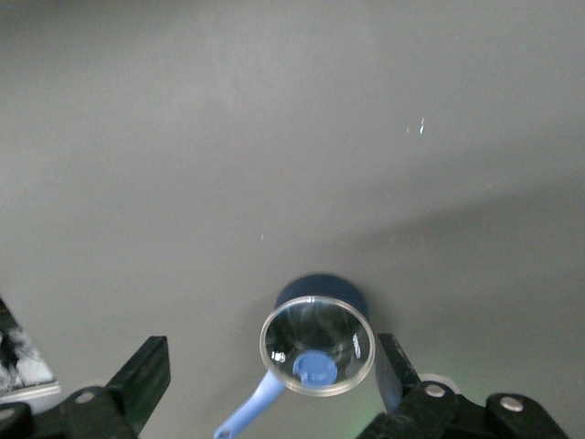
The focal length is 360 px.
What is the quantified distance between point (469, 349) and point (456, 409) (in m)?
0.565

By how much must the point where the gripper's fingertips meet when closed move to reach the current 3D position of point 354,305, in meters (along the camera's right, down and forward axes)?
(0.097, 0.058, 0.358)

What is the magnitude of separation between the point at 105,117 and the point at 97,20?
0.129 m

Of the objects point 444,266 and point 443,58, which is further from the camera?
point 444,266

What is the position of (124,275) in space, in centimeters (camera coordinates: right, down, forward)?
(-29.8, 9.1, 61.5)

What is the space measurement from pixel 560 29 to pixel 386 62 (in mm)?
208

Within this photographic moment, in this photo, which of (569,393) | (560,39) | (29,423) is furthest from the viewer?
(569,393)

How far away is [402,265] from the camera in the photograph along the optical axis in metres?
0.550

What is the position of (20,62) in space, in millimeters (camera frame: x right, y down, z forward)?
(-404, -236, 517)

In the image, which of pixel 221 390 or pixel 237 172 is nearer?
pixel 237 172

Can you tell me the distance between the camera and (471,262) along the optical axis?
1.759 ft

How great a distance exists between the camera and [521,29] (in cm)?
43.3

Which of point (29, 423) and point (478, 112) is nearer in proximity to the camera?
point (29, 423)

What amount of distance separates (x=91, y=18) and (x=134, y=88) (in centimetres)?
10.3

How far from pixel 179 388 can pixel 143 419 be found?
637mm

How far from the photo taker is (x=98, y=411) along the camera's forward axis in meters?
0.100

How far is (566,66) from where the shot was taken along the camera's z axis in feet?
1.444

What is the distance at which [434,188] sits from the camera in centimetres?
50.7

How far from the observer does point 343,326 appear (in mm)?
525

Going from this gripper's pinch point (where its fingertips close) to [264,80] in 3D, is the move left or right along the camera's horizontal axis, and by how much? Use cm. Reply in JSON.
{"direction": "left", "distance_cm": 3.2}

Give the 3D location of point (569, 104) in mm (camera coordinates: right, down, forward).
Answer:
(354, -153, 453)

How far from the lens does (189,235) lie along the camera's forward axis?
0.575 metres

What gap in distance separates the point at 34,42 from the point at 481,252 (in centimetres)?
72.2

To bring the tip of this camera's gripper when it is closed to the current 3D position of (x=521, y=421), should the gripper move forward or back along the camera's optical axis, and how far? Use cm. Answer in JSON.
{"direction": "back", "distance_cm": 7.4}

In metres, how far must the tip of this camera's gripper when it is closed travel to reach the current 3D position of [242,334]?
0.488

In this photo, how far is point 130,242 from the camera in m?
0.593

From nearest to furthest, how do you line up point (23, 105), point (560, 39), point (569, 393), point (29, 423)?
point (29, 423) < point (560, 39) < point (23, 105) < point (569, 393)
